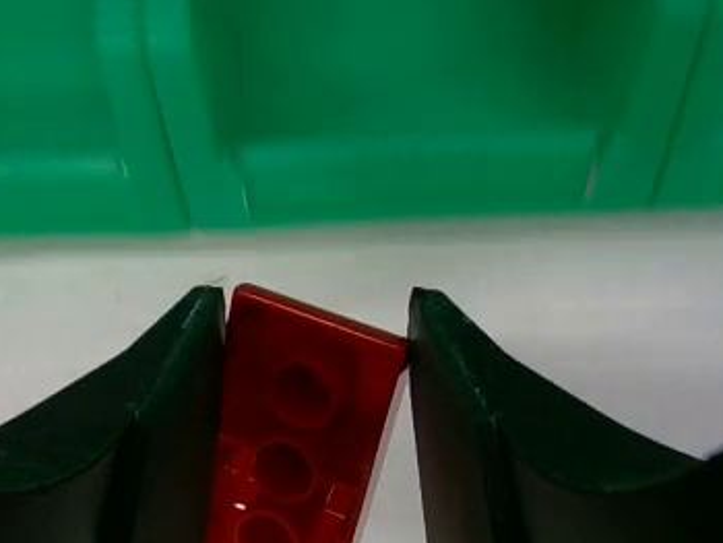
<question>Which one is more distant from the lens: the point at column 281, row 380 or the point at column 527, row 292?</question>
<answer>the point at column 527, row 292</answer>
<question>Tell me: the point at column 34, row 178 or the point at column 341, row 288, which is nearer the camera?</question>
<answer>the point at column 34, row 178</answer>
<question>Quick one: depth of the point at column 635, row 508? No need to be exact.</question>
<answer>45 millimeters</answer>
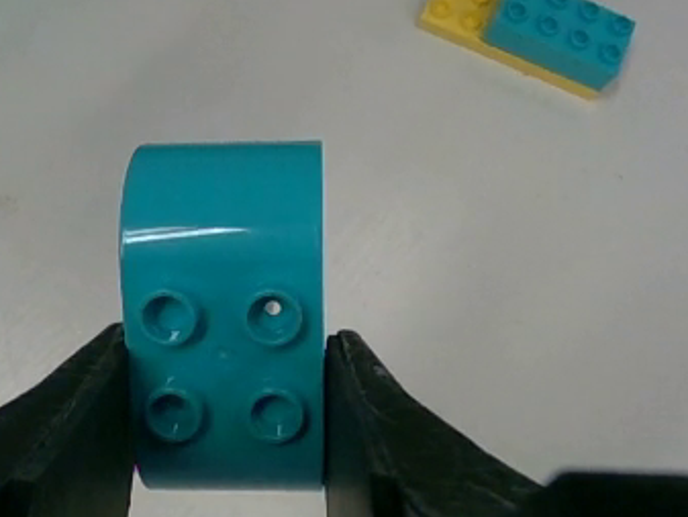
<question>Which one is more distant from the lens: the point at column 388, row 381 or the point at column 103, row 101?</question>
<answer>the point at column 103, row 101</answer>
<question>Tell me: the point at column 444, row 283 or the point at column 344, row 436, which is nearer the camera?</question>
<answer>the point at column 344, row 436</answer>
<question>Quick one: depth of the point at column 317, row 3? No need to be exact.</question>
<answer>404 millimeters</answer>
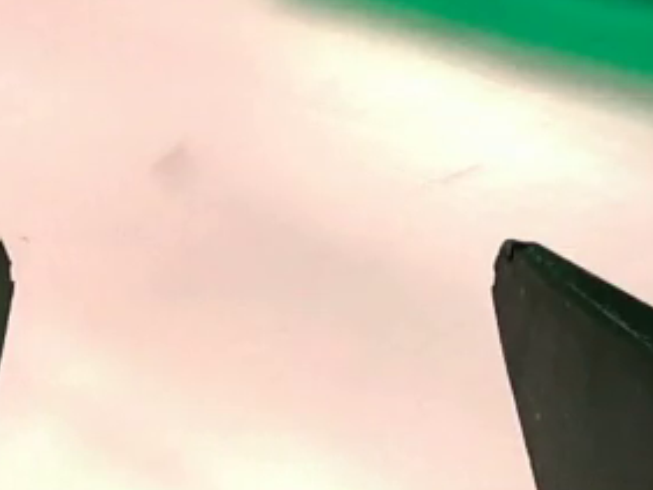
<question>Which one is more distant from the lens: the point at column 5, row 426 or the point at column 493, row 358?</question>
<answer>the point at column 5, row 426</answer>
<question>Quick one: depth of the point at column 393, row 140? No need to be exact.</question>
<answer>383 millimeters</answer>
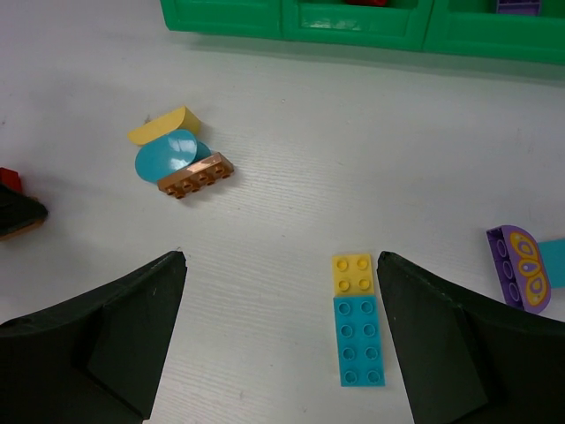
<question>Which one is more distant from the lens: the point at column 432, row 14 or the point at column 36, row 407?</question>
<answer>the point at column 432, row 14</answer>
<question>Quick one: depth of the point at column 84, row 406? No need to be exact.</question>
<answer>77 millimeters</answer>
